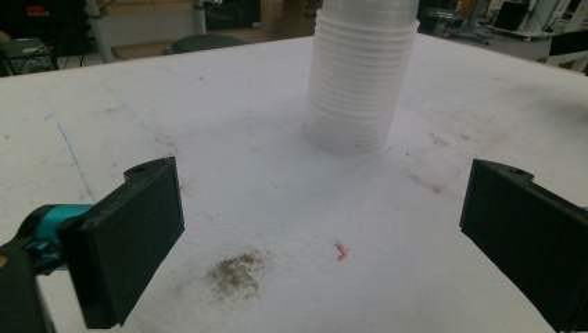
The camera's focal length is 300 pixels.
more distant: pixel <519, 40> or pixel <53, 111> - Pixel <519, 40>.
pixel <319, 257> z distance from camera - 14.7 cm.
nearer of pixel <323, 132> and pixel <465, 142> - Pixel <323, 132>.
Euclidean pixel <465, 142>–pixel <519, 40> - 448.5 cm.
depth reading for pixel <137, 129> - 23.3 cm.
pixel <262, 139> camera depth - 23.7 cm.
